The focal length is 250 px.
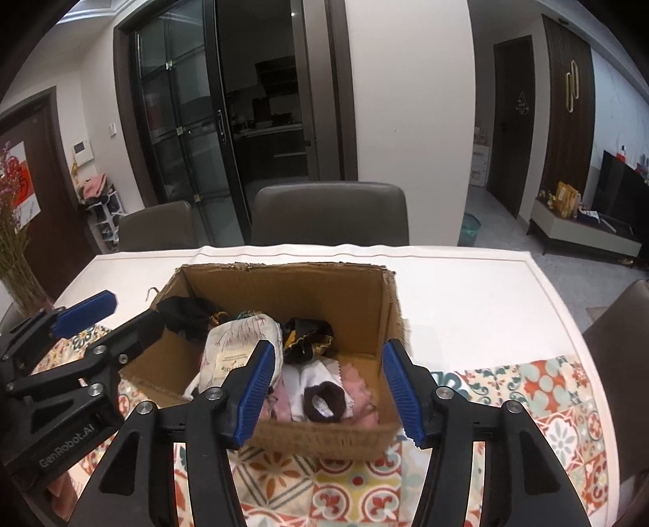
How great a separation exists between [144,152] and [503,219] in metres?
3.31

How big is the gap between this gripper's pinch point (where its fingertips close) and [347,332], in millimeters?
162

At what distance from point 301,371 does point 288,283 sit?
9.3 centimetres

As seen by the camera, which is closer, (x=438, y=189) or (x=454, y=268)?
(x=454, y=268)

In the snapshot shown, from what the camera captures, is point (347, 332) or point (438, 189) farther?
point (438, 189)

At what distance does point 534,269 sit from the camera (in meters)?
0.42

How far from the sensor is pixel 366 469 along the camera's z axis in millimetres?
207

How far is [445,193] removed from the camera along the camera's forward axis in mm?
1164

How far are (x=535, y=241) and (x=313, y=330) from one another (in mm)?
2548

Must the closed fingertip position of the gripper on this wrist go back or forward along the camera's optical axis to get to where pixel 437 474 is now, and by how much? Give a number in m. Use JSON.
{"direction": "back", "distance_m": 0.084}

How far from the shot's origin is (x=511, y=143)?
1968 mm

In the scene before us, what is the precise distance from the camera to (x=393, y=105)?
0.93m

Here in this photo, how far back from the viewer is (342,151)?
1.14 meters

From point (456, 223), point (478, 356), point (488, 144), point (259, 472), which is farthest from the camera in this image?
point (488, 144)

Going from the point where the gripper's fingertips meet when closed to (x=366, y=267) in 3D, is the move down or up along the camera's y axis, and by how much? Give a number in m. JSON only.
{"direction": "up", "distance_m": 0.047}

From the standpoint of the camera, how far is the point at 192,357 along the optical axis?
0.872 ft

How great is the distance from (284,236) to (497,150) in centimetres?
324.4

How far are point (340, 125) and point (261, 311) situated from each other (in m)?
1.11

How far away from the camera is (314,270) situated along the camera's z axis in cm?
23.5

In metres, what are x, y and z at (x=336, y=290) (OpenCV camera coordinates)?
(0.008, 0.011, 0.247)

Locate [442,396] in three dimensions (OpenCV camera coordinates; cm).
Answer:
(4.0, 4.1, 7.4)

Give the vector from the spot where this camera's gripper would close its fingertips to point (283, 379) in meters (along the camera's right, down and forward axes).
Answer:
(-0.046, 0.063, 0.101)

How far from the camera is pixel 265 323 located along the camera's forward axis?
0.702ft

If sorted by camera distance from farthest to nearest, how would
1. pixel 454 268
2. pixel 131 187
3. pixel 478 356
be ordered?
pixel 131 187 > pixel 454 268 > pixel 478 356

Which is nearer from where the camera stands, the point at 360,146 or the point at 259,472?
the point at 259,472

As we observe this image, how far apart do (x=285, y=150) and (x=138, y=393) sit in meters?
3.29

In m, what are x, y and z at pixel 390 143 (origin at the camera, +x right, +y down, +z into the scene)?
(0.301, -0.657, 1.054)
